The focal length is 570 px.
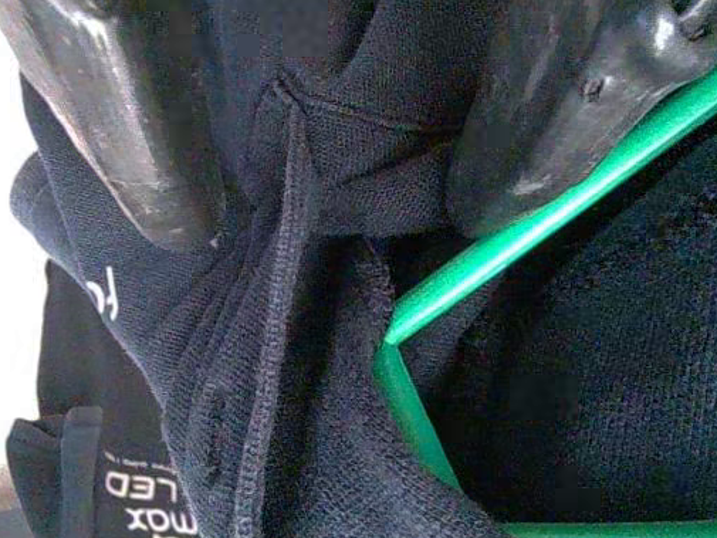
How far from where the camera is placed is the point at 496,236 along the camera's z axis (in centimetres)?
9.7

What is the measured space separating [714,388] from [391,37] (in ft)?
0.247

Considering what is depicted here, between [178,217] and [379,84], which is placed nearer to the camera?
[178,217]

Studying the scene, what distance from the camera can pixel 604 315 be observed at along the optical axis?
0.098 metres

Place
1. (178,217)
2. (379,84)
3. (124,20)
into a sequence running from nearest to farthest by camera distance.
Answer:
(124,20), (178,217), (379,84)

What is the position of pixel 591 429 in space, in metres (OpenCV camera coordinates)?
(0.037, 0.025, 0.091)

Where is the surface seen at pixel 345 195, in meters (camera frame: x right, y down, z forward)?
(-0.002, -0.013, 0.101)

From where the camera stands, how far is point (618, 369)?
9.1 centimetres

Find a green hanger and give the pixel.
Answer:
(513,254)

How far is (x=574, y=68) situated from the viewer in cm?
6.2

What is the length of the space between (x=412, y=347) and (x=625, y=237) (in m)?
0.041

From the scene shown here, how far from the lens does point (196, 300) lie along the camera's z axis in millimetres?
114

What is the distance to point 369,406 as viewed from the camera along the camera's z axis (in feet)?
0.286

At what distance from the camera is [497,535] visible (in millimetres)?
75

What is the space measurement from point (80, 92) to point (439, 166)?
0.187 feet

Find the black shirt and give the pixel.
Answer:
(286, 345)

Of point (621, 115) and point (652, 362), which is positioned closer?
point (621, 115)

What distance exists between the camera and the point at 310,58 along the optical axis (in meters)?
0.102
